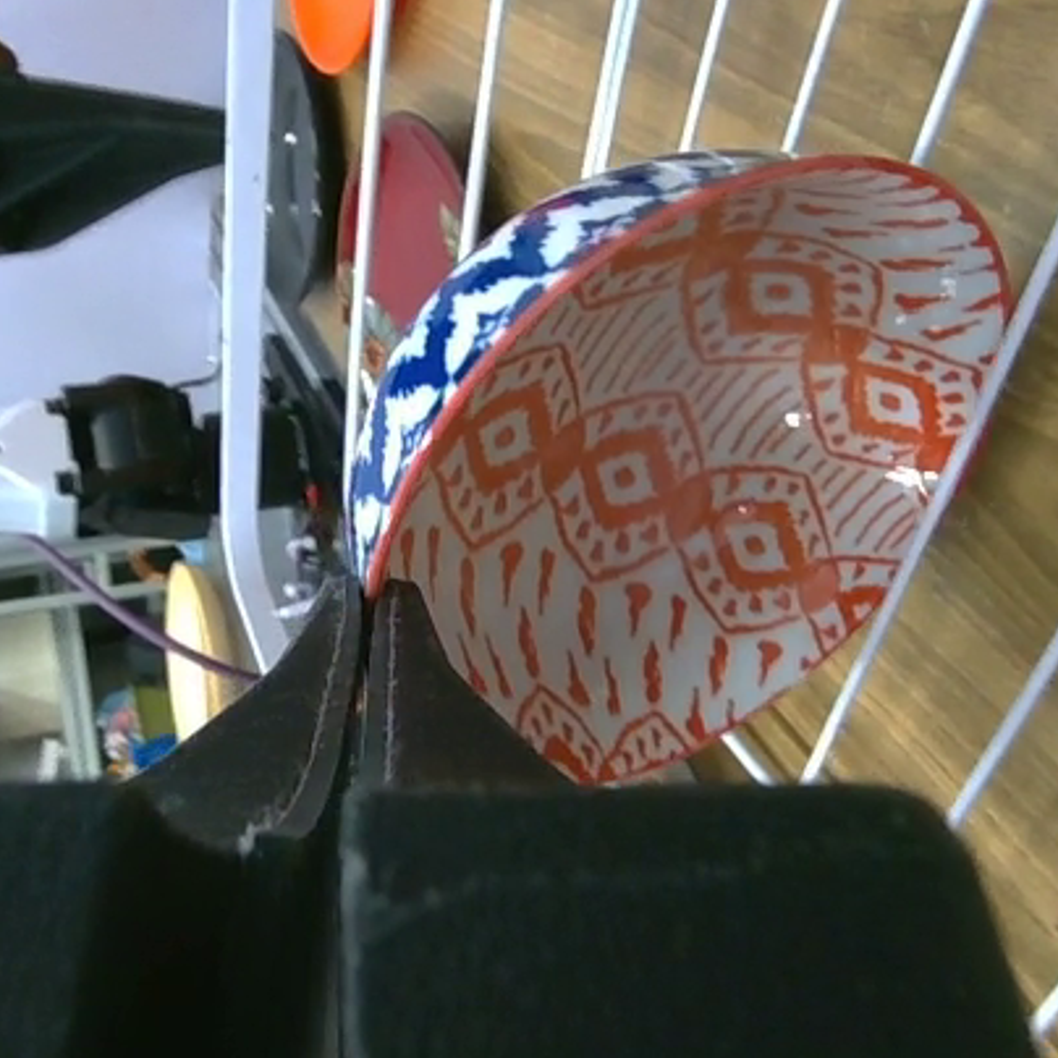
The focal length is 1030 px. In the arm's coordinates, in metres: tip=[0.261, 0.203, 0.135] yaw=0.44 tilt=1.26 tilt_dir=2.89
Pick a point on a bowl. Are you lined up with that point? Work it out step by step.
Bowl: pixel (658, 436)
Spot straight below the gripper: (935, 515)
Offset right in the image: about -0.023 m
Offset up in the image: about 0.015 m
Image right, in the arm's axes = (cos(yaw), sin(yaw)) = (cos(0.44), sin(0.44)) = (0.905, 0.426)
Image up, in the arm's axes = (-sin(yaw), cos(yaw)) = (-0.426, 0.905)
Move = offset right * image right + offset up * image up = -0.023 * (0.905, 0.426) + 0.015 * (-0.426, 0.905) = (-0.027, 0.004) m
Target = tip + move = (0.261, 0.203) + (-0.027, 0.004) = (0.234, 0.207) m
Length of the move = sqrt((-0.027)^2 + 0.004^2) = 0.027 m
Lined up (within 0.02 m)? 0.027 >= 0.02, so no
